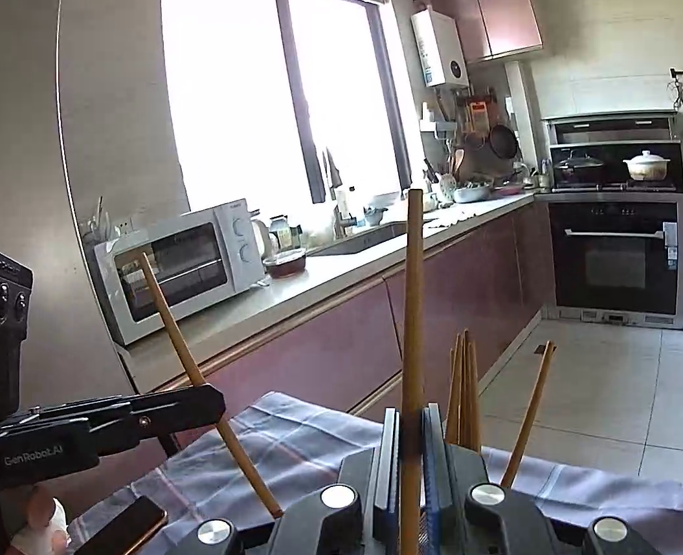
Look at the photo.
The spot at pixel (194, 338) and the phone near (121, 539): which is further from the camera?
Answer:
spot at pixel (194, 338)
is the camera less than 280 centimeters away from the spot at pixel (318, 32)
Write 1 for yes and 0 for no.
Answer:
1
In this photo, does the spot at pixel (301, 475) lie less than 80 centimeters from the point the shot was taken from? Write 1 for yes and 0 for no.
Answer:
1
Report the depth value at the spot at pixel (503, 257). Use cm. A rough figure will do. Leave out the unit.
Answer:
181
